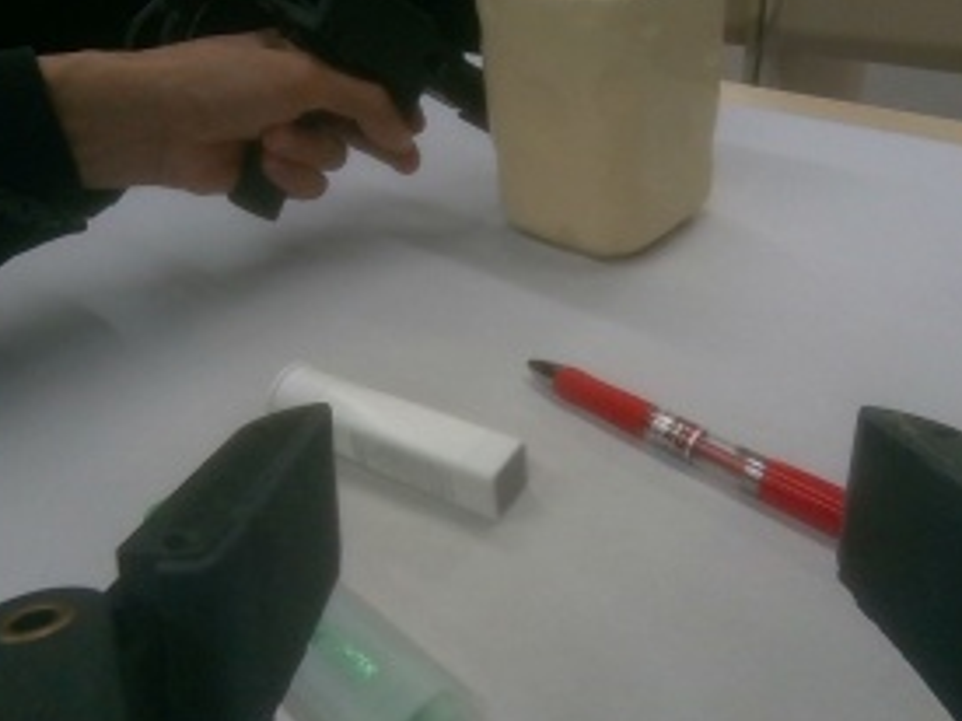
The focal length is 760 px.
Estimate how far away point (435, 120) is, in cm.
50.9
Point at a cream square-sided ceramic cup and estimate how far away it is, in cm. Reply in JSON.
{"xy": [599, 47], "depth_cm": 28.5}
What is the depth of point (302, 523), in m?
0.084
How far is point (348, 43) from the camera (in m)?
0.307
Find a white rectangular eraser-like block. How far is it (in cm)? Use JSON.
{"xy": [414, 442], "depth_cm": 23.2}
